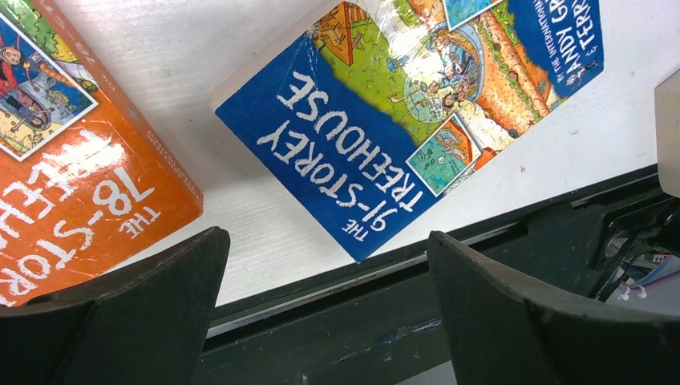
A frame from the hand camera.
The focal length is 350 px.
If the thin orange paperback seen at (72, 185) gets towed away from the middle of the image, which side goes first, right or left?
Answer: left
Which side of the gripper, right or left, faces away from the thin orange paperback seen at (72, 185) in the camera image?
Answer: right
